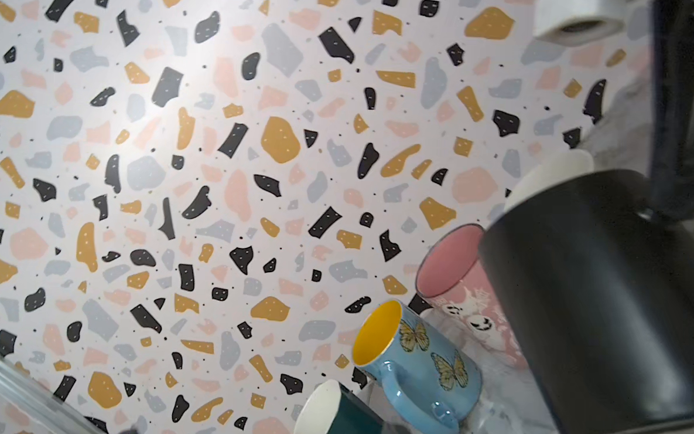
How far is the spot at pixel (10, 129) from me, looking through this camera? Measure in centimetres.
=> 52.6 cm
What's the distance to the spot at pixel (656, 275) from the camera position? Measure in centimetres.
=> 18.2 cm
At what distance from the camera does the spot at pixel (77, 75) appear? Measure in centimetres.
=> 53.4 cm
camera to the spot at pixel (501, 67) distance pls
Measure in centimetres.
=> 62.0 cm
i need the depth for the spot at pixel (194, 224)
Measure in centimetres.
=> 58.9 cm
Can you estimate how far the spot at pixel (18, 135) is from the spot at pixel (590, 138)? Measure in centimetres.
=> 82.5 cm
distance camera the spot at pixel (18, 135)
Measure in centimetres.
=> 52.9 cm
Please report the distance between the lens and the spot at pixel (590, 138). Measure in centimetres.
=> 59.9 cm
